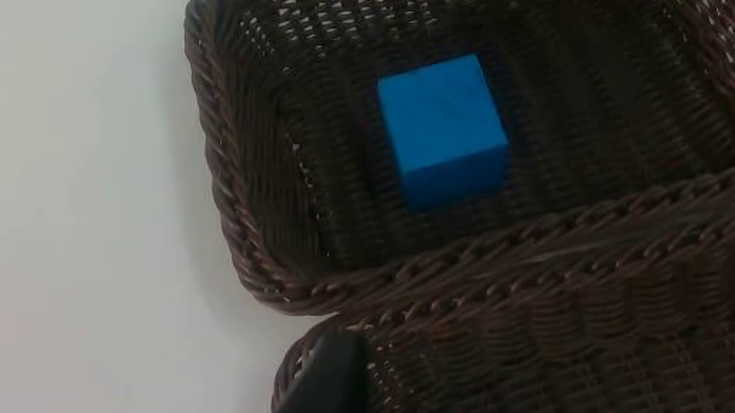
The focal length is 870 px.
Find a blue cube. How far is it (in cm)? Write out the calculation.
Location: (445, 129)
Edges: (427, 66), (464, 198)
Span in the image = sqrt((464 - 427)^2 + (198 - 66)^2) = 137 px
Physical span: about 6.8 cm
Distance from the camera = focal length * physical span / span in the image = 870 * 6.8 / 137 = 43.2 cm
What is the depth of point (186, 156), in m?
0.467
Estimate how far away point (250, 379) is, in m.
0.409
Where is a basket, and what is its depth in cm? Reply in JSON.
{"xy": [654, 46], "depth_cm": 47.7}
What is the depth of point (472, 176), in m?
0.412
